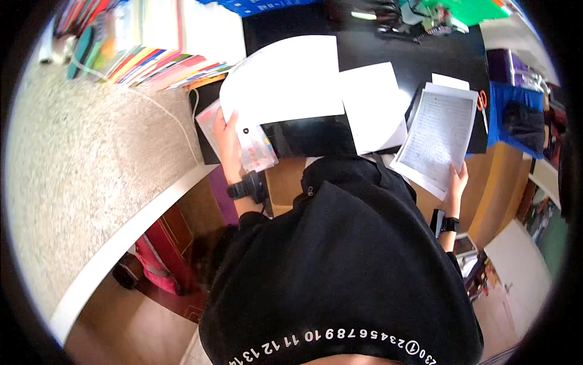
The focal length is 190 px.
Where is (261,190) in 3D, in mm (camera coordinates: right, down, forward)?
(-59, 29, 393)

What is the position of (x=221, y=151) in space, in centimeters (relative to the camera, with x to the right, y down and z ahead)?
(-15.0, -5.6, 39.8)

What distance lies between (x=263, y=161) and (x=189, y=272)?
2.115 metres

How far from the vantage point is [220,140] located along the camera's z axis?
39.3 centimetres

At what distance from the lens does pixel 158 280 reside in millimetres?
2113

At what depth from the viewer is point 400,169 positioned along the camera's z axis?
49.8cm

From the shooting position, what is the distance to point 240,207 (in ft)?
1.349

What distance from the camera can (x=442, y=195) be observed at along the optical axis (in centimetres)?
39.4

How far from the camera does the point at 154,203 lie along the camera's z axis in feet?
1.657

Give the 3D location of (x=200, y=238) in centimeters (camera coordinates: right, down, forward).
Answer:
(-94.2, 66.0, 174.1)

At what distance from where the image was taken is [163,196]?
0.544 m

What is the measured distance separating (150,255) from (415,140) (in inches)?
122.75

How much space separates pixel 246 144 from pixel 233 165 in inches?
11.81

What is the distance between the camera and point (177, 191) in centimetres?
62.0

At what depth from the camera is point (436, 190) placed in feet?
1.340
